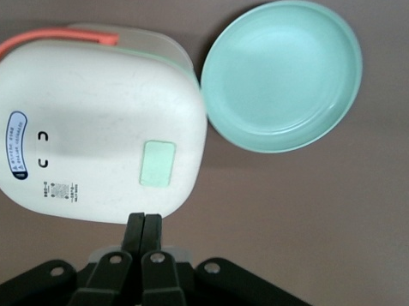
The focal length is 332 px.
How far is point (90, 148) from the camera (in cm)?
26.4
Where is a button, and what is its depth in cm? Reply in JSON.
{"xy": [158, 163], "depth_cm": 27.0}
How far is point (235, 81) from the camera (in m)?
0.43
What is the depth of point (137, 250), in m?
0.12
